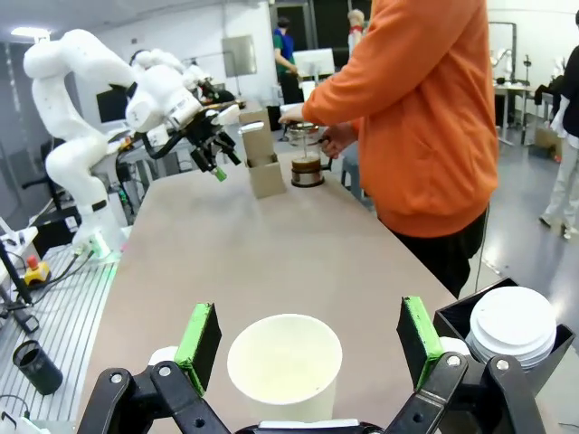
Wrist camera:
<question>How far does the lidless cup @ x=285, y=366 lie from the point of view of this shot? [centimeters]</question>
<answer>30.0cm</answer>
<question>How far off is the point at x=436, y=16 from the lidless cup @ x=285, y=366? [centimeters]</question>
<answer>56.4cm</answer>
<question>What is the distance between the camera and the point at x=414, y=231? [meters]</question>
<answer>0.664m</answer>
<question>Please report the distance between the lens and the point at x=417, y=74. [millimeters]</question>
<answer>512mm</answer>
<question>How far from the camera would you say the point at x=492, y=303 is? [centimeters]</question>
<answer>27.2cm</answer>
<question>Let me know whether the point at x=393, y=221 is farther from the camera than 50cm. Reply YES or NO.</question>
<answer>YES</answer>
